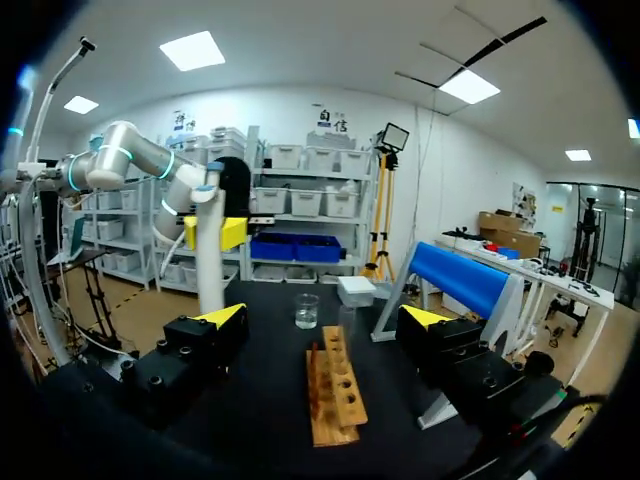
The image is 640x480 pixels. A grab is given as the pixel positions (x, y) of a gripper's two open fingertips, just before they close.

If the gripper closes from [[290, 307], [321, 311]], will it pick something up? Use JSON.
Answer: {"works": true}

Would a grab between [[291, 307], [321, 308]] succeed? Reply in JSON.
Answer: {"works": true}

